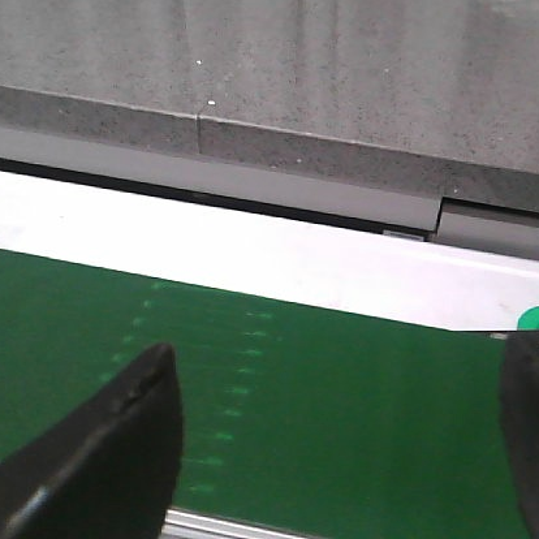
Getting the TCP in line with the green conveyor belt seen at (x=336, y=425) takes 0.003 meters left and 0.156 meters down.
